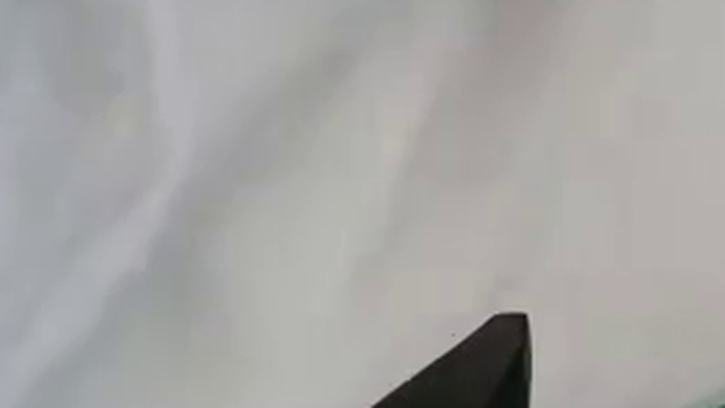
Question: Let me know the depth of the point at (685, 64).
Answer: Maybe 225 mm.

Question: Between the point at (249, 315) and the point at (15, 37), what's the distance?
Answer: That's roughly 80 mm.

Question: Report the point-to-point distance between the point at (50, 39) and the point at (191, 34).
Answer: approx 31 mm

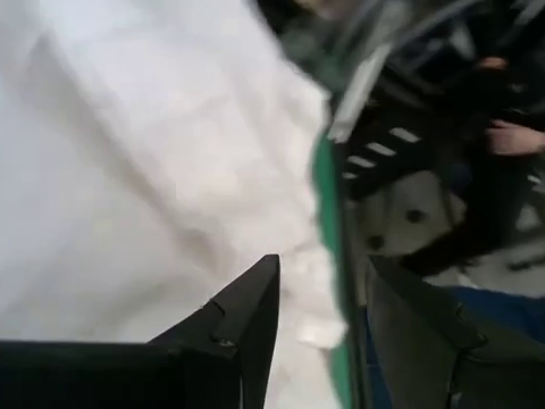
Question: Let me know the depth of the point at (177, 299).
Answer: Maybe 226 mm.

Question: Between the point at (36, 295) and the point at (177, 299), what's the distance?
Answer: That's roughly 74 mm.

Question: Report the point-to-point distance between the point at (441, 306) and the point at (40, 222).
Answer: approx 211 mm

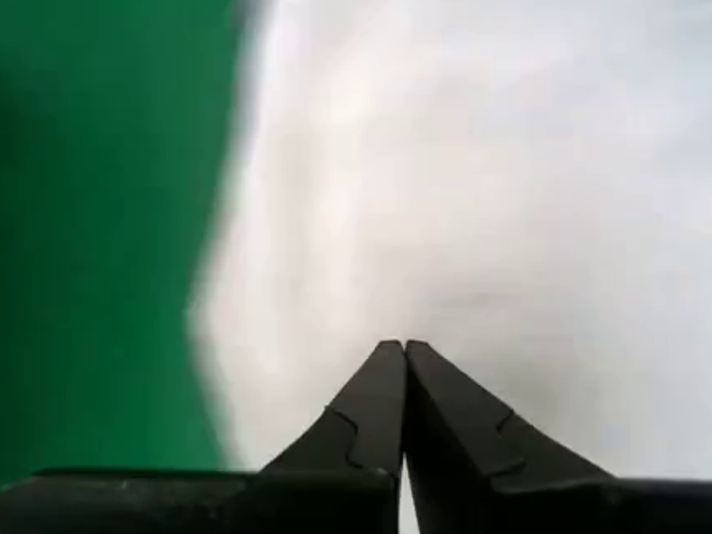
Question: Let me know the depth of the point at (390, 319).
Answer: Maybe 230 mm.

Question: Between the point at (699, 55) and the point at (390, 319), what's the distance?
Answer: That's roughly 172 mm.

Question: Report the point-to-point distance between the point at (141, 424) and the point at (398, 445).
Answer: approx 206 mm

